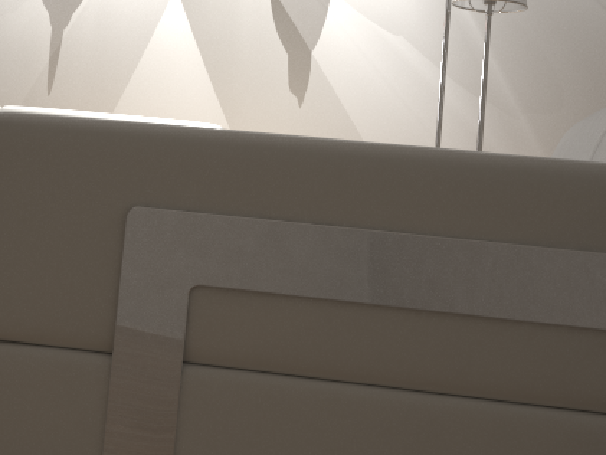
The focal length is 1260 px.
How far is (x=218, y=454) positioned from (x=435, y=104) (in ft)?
10.6

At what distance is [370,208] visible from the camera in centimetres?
108

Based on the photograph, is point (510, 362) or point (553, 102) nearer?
point (510, 362)

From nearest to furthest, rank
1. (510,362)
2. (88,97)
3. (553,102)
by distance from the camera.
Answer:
(510,362), (553,102), (88,97)

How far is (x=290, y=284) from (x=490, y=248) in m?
0.17

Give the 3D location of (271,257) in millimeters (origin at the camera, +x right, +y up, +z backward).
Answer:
(-27, -24, -1084)

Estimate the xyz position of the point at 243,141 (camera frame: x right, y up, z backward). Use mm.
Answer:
(-51, 74, -1096)

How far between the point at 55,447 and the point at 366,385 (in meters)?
0.27

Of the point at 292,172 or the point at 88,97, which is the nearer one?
the point at 292,172

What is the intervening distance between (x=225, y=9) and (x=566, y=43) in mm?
1303

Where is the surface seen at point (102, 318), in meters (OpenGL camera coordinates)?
(-0.17, -0.08, -1.10)

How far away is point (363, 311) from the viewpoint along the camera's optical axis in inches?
42.6

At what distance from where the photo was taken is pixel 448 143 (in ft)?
13.8

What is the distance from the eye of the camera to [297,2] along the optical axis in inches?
177

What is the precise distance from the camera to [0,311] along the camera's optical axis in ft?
3.64

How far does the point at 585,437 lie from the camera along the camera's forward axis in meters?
1.07

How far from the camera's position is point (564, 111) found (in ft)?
13.1

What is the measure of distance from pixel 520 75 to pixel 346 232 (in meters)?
3.10

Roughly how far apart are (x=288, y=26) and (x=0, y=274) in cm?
348

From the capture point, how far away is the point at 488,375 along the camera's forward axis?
42.4 inches

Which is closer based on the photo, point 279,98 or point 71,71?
point 279,98

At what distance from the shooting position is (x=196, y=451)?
109 cm

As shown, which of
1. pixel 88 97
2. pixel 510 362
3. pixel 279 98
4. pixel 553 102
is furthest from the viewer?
pixel 88 97
